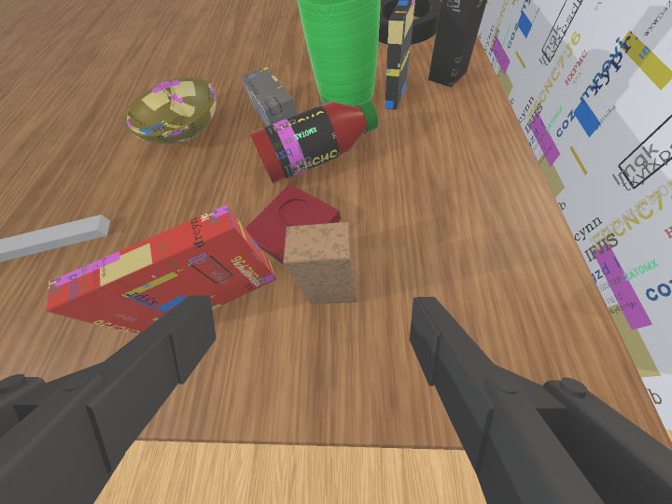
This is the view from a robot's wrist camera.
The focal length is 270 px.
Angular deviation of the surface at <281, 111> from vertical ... 0°
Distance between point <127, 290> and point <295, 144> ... 18 cm
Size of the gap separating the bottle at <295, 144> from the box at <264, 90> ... 4 cm
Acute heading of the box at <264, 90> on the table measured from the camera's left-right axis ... 61°
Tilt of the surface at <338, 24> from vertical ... 1°
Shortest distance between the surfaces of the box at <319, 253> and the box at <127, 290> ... 3 cm
